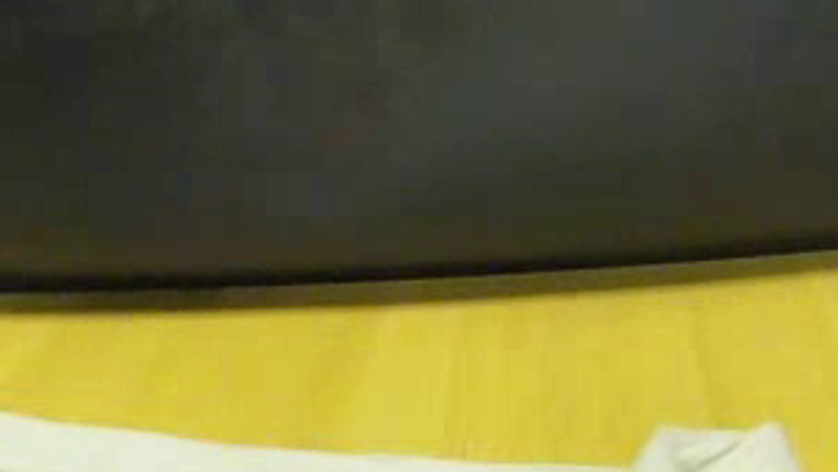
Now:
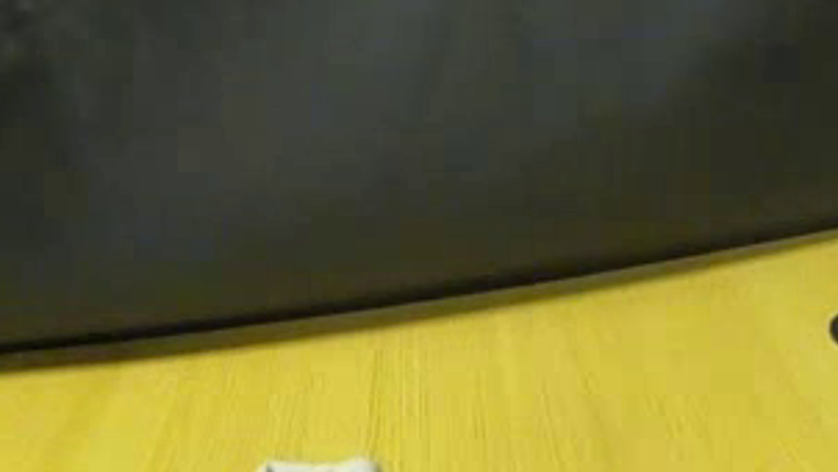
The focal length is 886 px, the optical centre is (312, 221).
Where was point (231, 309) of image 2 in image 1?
[523, 253]
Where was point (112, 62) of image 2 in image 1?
out of view
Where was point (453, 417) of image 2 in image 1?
[796, 387]
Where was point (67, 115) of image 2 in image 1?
[374, 2]
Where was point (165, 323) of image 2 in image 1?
[438, 264]
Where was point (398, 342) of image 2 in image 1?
[713, 304]
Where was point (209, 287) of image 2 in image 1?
[504, 224]
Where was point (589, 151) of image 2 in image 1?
out of view
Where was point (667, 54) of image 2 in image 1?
out of view
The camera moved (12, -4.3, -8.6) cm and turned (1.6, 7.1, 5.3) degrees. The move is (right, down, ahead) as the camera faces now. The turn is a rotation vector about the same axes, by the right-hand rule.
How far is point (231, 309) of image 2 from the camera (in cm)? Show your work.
Same point in image 1: (523, 253)
Lens distortion: too large to triangulate
Depth ≈ 62.0 cm
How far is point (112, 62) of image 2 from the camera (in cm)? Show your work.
Same point in image 1: out of view, so can't triangulate
Depth ≈ 53.1 cm
